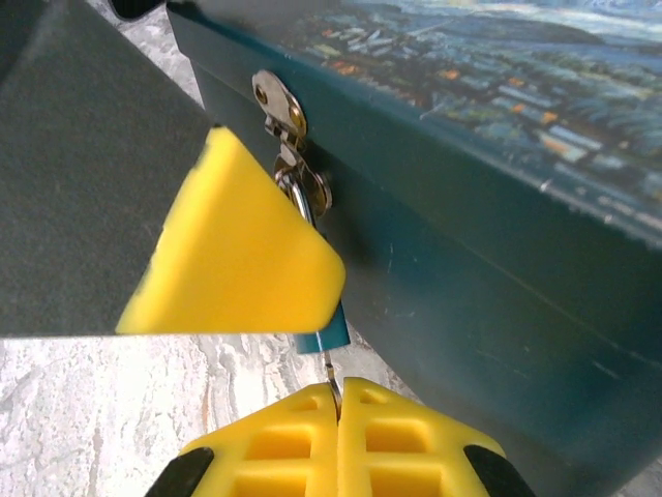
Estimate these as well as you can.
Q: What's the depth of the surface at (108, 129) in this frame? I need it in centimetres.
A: 5.9 cm
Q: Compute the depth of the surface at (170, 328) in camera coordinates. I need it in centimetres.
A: 6.2 cm
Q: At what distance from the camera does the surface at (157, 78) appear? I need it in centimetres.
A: 6.1 cm
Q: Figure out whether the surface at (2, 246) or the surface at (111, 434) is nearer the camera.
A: The surface at (2, 246)
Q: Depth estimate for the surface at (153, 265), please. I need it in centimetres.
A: 6.0 cm
